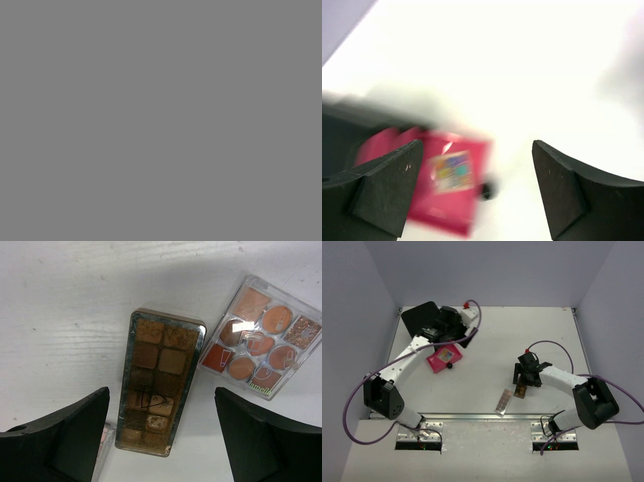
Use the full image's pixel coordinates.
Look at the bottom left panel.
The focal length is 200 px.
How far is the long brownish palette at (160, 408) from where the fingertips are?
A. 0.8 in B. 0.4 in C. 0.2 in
A

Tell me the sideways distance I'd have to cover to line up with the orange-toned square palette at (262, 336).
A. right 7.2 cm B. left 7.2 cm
A

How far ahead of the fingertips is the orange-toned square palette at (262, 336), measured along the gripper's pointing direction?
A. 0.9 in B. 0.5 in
A

